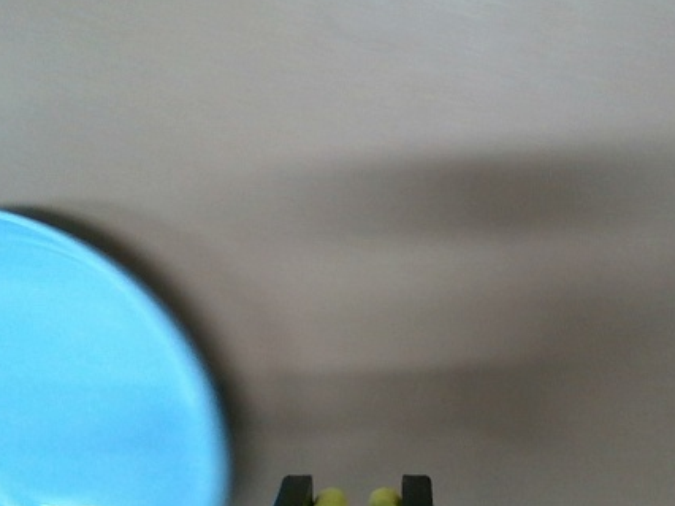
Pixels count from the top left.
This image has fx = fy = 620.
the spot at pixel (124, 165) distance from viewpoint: 254mm.
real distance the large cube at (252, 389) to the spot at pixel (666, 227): Not in view.
